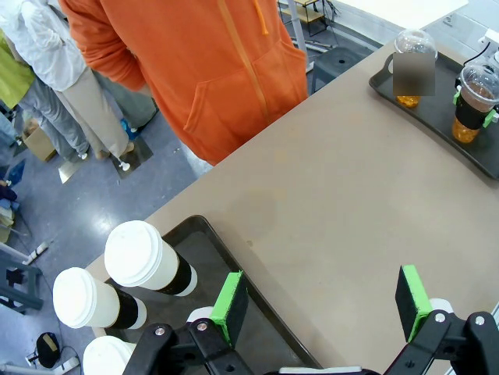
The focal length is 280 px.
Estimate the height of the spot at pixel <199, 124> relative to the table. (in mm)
35
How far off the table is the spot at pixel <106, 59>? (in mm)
250
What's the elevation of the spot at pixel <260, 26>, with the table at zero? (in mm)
197
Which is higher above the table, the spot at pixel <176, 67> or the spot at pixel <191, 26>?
spot at pixel <191, 26>
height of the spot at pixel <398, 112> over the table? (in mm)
0
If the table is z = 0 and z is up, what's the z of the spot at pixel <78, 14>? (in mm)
372
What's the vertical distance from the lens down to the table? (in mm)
465
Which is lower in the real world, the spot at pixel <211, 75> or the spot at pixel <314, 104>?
spot at pixel <314, 104>
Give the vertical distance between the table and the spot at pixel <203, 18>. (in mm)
263
